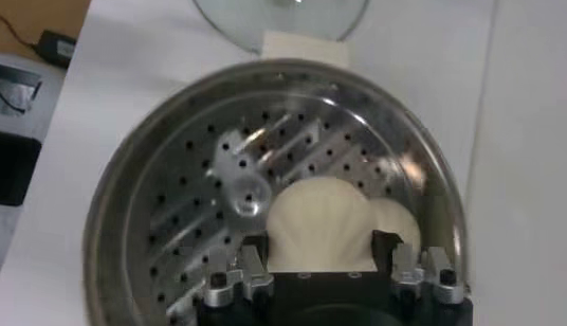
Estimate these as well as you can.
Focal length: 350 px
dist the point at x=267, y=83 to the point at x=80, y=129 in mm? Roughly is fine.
~298 millimetres.
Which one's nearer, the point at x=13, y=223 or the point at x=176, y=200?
The point at x=176, y=200.
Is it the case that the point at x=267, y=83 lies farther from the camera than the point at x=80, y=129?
No.
